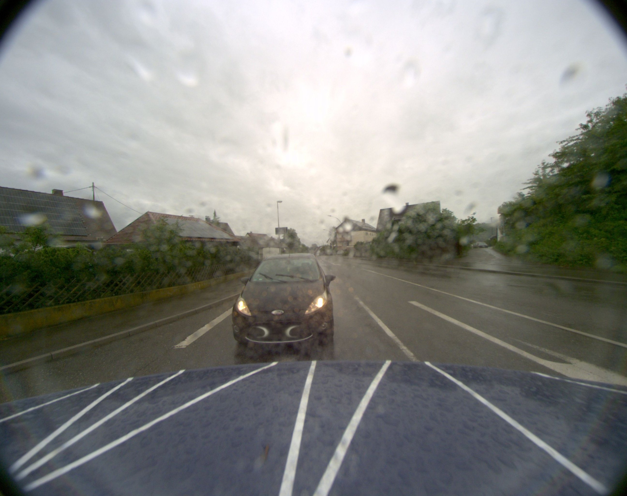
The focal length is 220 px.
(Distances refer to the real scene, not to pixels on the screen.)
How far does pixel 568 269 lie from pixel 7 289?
20.3 meters

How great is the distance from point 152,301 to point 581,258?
723 inches

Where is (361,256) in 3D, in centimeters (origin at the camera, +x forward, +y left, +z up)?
(3867, -824, -108)

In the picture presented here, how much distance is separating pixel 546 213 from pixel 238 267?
80.6 feet

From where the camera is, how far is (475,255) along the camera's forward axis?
818 inches

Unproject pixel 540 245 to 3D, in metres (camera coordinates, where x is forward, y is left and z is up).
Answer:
(14.21, -14.55, 0.32)

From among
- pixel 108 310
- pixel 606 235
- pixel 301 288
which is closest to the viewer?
pixel 301 288

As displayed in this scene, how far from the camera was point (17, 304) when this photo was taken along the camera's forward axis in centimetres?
451

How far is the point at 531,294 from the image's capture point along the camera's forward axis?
721cm

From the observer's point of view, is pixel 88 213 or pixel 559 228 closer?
pixel 559 228

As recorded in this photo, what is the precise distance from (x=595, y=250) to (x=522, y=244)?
6.78 metres

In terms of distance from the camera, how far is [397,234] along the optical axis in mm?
25356

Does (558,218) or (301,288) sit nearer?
(301,288)

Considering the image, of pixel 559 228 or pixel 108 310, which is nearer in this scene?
pixel 108 310

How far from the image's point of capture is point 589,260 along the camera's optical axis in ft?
33.6

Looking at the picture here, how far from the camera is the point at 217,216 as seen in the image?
146ft

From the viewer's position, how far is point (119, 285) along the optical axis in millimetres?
6161

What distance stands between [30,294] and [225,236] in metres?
15.6

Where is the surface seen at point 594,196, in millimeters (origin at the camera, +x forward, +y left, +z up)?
(12180, -15491, 3001)

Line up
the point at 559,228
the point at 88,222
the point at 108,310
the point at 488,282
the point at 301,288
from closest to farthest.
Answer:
the point at 301,288
the point at 108,310
the point at 488,282
the point at 559,228
the point at 88,222

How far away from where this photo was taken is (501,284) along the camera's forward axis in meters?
8.98

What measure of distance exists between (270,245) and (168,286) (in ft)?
110

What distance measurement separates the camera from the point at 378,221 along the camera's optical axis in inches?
1596
